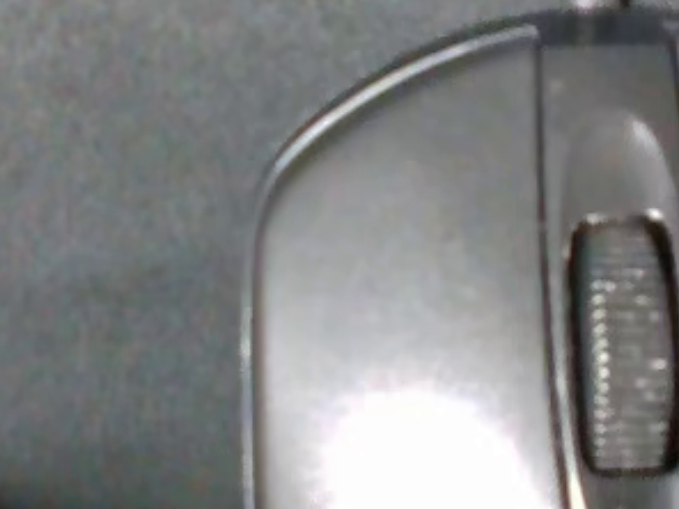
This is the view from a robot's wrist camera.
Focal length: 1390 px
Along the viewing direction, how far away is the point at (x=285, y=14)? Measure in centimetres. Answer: 13.0 cm
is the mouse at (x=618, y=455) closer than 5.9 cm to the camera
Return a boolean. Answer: False
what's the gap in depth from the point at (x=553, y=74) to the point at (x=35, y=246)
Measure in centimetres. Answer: 2.6 cm
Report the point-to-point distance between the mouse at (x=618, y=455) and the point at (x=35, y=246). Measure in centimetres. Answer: 6.1 cm
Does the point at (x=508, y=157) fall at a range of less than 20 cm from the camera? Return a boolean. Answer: True
